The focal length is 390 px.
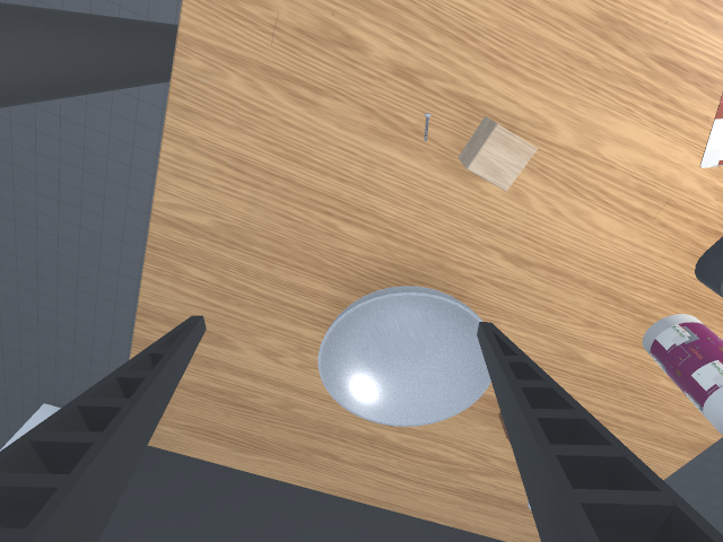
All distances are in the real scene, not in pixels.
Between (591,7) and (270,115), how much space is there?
26.9 cm

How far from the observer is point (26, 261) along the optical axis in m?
1.16

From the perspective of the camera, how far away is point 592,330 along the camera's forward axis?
1.475 ft

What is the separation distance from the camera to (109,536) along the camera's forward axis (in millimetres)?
510

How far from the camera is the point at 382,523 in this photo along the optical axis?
66.7 cm

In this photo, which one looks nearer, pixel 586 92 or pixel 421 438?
pixel 586 92

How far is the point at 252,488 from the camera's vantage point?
631mm

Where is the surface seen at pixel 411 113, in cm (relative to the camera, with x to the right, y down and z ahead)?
(4.4, -13.8, 34.0)

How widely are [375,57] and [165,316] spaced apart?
1.191 ft

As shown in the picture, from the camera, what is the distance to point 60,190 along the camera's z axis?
1048 millimetres

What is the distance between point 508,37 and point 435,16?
61 millimetres

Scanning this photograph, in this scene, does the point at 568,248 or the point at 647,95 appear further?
the point at 568,248

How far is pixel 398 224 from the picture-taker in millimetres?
392

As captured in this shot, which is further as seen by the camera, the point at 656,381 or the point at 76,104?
the point at 76,104

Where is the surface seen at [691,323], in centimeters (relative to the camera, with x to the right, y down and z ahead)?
(35.6, 5.7, 41.9)

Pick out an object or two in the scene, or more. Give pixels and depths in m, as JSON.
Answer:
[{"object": "bowl", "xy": [404, 357], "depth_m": 0.474}, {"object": "bolt", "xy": [426, 128], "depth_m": 0.342}, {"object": "block", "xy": [496, 154], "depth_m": 0.315}]

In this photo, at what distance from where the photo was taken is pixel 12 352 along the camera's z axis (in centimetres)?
134.9

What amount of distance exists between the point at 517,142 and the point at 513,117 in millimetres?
43
